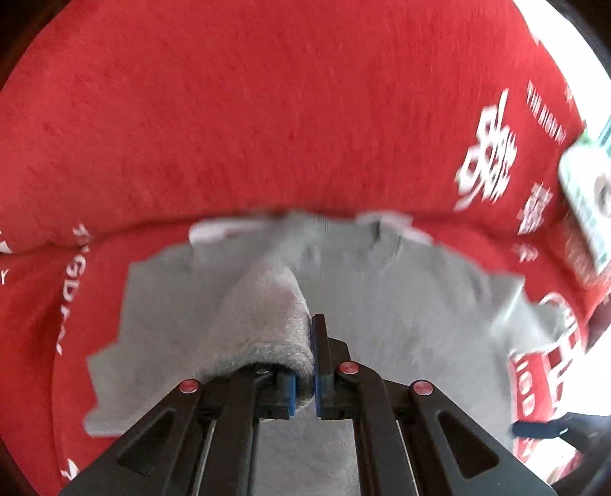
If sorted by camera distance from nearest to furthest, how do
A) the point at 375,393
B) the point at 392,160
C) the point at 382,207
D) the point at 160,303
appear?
1. the point at 375,393
2. the point at 160,303
3. the point at 392,160
4. the point at 382,207

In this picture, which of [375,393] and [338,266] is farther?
[338,266]

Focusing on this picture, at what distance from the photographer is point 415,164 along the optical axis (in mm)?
270

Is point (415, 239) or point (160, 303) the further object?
point (415, 239)

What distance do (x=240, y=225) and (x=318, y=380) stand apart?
9.24 inches

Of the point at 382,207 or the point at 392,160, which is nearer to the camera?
the point at 392,160

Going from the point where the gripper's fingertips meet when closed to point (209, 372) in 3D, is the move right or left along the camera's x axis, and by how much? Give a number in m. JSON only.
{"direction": "left", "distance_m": 0.035}

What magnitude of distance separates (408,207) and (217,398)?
35.9 centimetres

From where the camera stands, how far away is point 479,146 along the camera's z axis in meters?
0.26

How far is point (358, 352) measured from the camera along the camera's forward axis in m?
0.20

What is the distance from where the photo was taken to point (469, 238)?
0.38m

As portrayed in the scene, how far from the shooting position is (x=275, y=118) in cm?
19.7

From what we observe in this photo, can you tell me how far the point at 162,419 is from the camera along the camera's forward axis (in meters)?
0.05

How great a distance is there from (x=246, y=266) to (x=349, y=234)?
0.461 ft

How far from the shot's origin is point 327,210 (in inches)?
12.35

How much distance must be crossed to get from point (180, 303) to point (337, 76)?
0.26m

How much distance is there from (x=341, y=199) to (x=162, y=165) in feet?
0.73

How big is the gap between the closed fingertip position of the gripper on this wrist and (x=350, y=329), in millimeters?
99

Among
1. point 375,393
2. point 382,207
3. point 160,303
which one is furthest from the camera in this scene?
point 382,207

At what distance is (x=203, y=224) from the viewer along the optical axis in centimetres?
26.9

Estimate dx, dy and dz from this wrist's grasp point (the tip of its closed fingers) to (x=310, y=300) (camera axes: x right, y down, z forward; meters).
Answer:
(0.004, 0.005, 0.094)

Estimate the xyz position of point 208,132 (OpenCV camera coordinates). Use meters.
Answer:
(-0.095, -0.122, 0.190)

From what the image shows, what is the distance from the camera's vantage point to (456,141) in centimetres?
25.1

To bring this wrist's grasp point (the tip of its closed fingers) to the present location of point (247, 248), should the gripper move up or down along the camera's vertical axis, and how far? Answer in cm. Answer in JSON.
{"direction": "up", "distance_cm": 4.5}

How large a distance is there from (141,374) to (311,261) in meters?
0.21

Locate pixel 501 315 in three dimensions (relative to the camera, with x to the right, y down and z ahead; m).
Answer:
(0.301, 0.088, 0.260)

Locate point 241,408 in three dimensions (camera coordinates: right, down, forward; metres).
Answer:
(-0.018, 0.042, 0.054)
